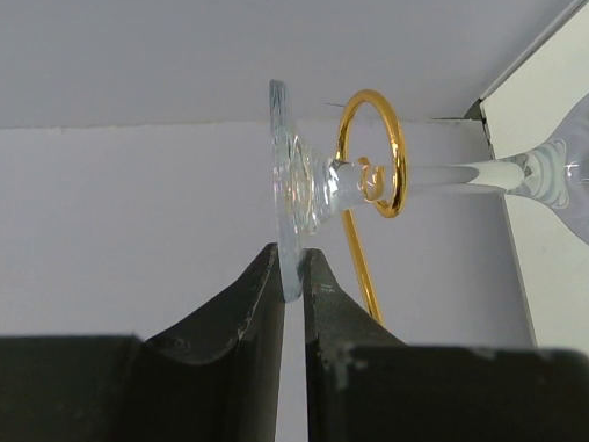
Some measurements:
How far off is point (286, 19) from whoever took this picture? 38.6 cm
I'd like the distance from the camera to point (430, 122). 58.6 cm
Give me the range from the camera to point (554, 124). 41.7 cm
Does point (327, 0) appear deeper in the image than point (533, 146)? Nope
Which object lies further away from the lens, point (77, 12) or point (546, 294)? Point (546, 294)
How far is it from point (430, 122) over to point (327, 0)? 27.0 cm
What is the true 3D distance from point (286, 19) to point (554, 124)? 26.8 cm
